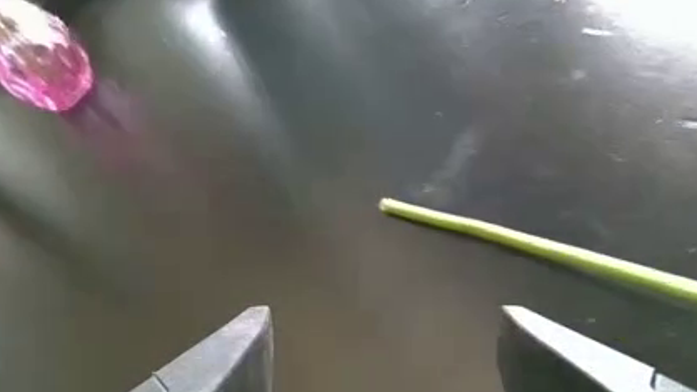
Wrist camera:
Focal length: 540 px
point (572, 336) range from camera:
8.7cm
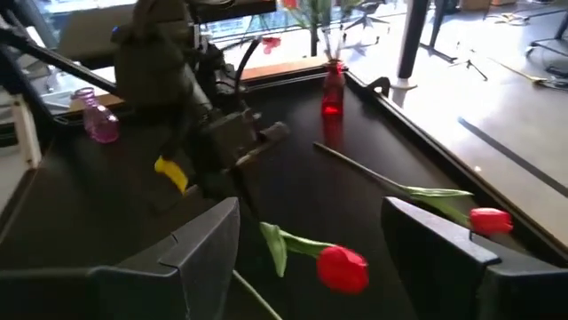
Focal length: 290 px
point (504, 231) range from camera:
38.0cm
